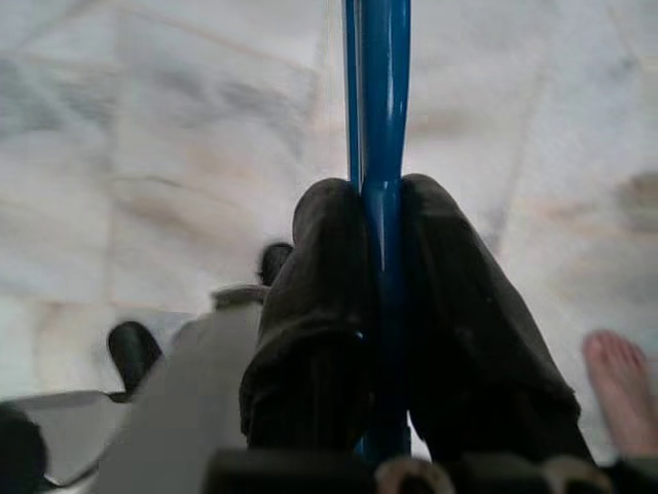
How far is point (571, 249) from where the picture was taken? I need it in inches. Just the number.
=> 27.3
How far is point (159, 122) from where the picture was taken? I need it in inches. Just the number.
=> 25.4
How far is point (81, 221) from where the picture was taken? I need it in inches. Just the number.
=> 25.7
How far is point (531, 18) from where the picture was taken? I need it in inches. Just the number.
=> 26.1
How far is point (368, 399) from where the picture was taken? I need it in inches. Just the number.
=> 2.7
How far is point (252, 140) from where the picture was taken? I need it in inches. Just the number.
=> 25.5
